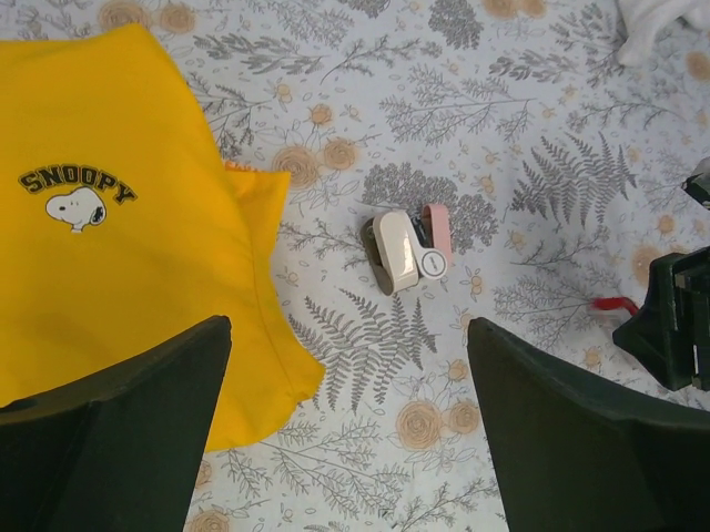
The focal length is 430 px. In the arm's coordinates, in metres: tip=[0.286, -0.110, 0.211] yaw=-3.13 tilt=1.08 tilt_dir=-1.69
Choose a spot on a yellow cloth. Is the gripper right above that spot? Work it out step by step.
Yellow cloth: at (129, 229)
Where the gripper would land: (303, 337)
Offset right in the picture ≈ -0.106 m
Offset up in the picture ≈ 0.063 m
Picture right, in the arm's axes = (cos(yaw), sin(yaw)) = (cos(-3.13), sin(-3.13)) = (-1.000, -0.012)
Picture up, in the arm's axes = (-sin(yaw), cos(yaw)) = (0.012, -1.000)
Move = offset right × picture right + offset up × picture up = -0.106 × (-1.000, -0.012) + 0.063 × (0.012, -1.000) = (0.107, -0.062) m
New position = tip + move = (0.286, -0.110) + (0.107, -0.062) = (0.393, -0.172) m
Distance to move = √(0.107² + (-0.062)²) = 0.124 m
Lined up (within 0.02 m)? 0.124 ≥ 0.02, so no
